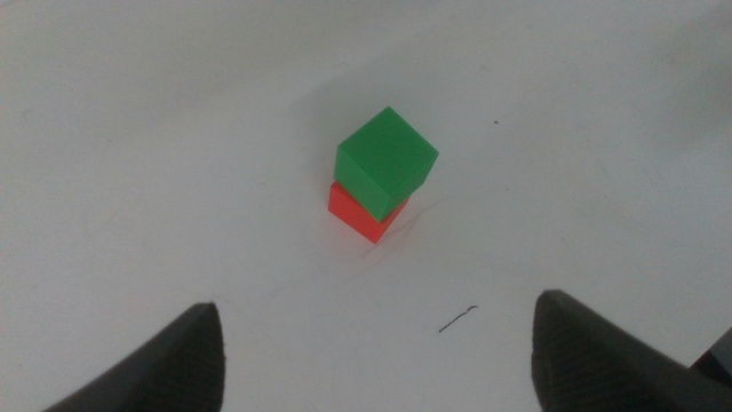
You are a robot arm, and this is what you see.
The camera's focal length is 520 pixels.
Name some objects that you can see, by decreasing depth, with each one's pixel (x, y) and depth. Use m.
- red cube: [342, 205]; 0.404 m
- green cube: [386, 160]; 0.342 m

